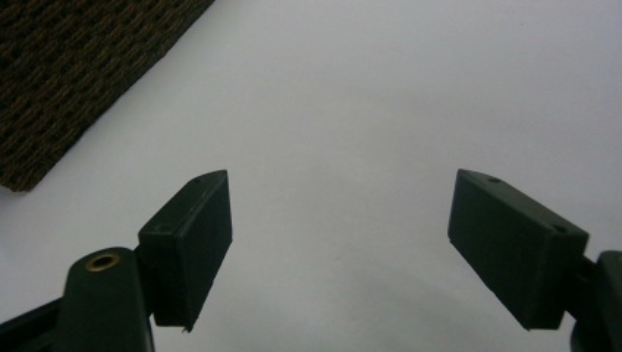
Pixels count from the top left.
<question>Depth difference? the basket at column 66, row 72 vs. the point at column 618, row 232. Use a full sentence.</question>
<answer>How much farther the basket at column 66, row 72 is than the point at column 618, row 232 from the camera: 14.1 cm.</answer>
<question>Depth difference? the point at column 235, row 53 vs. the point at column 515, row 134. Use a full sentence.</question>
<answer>How much farther the point at column 235, row 53 is than the point at column 515, row 134 from the camera: 12.2 cm.</answer>
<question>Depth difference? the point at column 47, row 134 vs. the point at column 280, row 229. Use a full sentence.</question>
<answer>How much farther the point at column 47, row 134 is than the point at column 280, row 229 from the camera: 9.2 cm.</answer>
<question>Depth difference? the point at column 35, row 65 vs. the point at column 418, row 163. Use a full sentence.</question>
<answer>How much farther the point at column 35, row 65 is than the point at column 418, row 163 from the camera: 7.6 cm.</answer>
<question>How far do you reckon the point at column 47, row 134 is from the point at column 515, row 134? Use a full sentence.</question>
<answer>Between the point at column 47, row 134 and the point at column 515, row 134, the distance is 37.4 cm.</answer>
